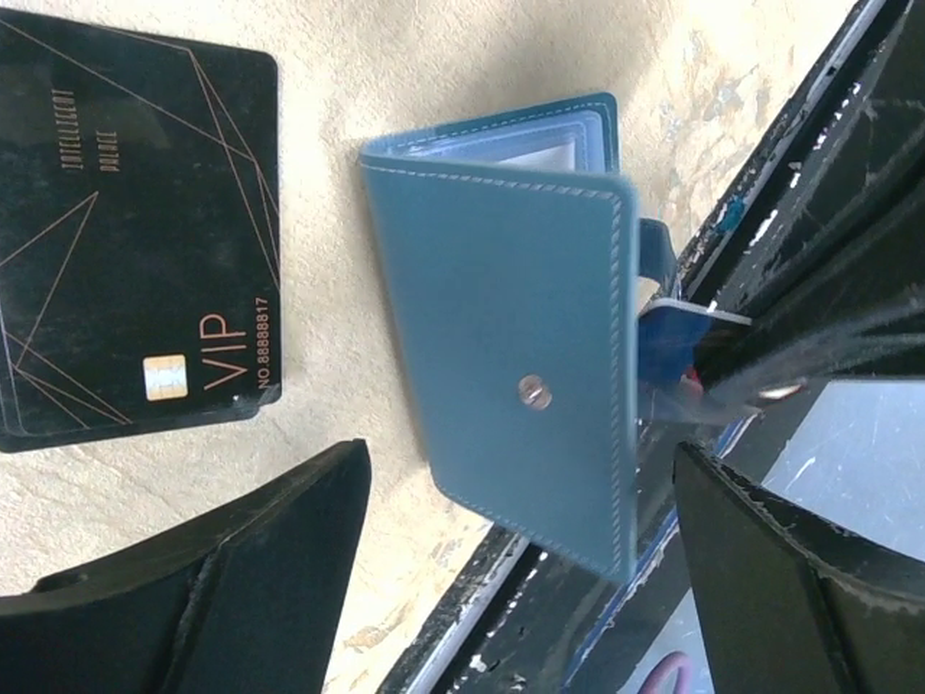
Should the black card @ (106, 133) be moved right or left so that it lands in the horizontal middle of the photo?
Options: right | left
=> right
What horizontal direction, left or right, takes the card holder @ (513, 232) to the black card @ (106, 133) in this picture?
Options: left | right
=> left
